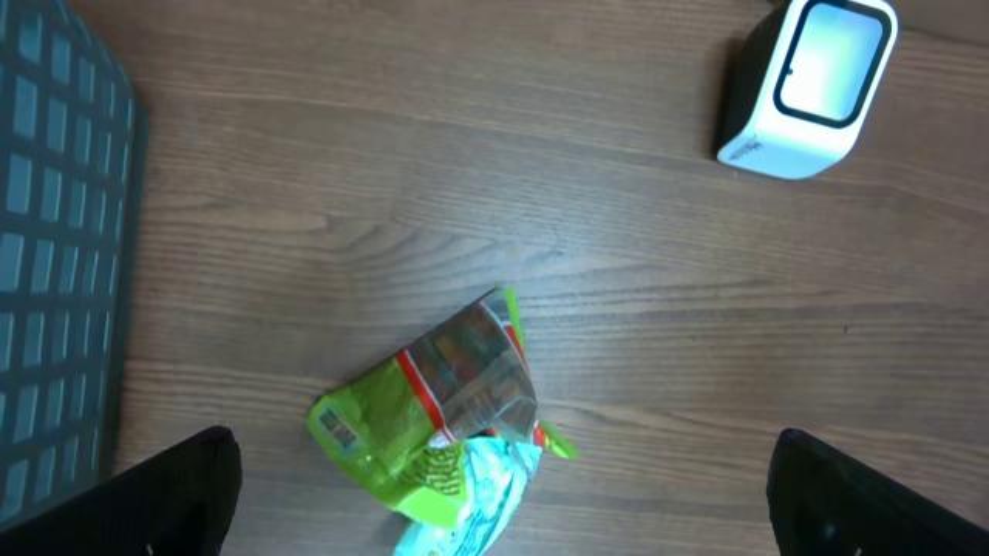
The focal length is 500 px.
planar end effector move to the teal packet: Right 2 millimeters; down 189 millimeters.
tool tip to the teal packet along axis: 182 millimeters.
